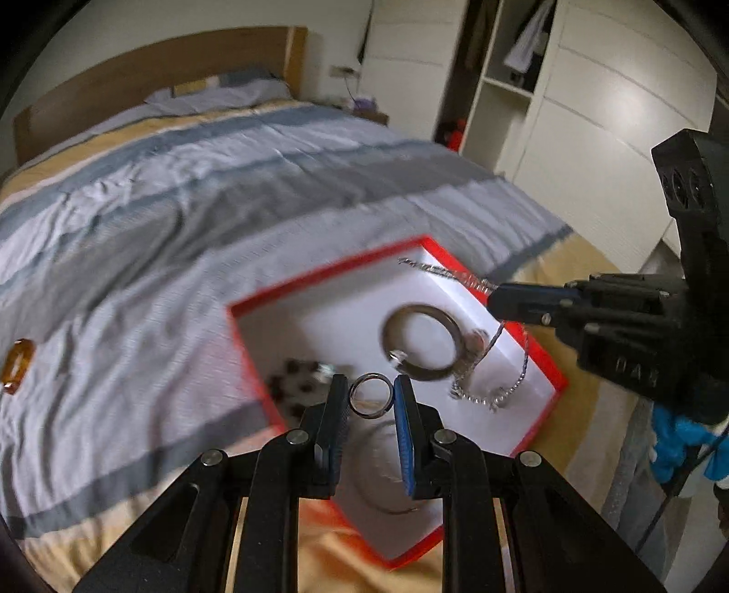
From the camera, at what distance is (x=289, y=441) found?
2.83 inches

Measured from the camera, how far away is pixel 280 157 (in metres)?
0.475

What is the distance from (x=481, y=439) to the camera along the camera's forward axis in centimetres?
19.1

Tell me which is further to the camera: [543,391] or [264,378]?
[543,391]

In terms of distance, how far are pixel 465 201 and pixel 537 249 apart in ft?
0.476

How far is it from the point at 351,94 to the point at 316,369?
2087 millimetres

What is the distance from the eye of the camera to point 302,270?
0.891 feet

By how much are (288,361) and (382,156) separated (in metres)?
0.505

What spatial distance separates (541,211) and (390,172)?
1.086ft

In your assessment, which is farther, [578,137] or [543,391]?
[578,137]

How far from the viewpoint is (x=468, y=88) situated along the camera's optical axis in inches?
46.61

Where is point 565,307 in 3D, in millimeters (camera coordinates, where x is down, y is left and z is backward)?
(-2, -92, -110)

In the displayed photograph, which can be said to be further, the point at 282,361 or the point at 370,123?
the point at 370,123

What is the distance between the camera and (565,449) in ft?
0.579

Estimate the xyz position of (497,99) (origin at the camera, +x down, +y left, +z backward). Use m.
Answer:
(-1.203, -0.720, -1.138)

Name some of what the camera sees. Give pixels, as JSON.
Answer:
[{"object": "dark beaded bracelet", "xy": [296, 378]}, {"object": "metal bangle", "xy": [421, 342]}, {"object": "amber bracelet", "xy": [16, 365]}, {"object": "silver chain", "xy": [449, 271]}, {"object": "small silver ring", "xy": [371, 394]}]

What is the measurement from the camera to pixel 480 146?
4.498 feet

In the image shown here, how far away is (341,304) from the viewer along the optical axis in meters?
0.250
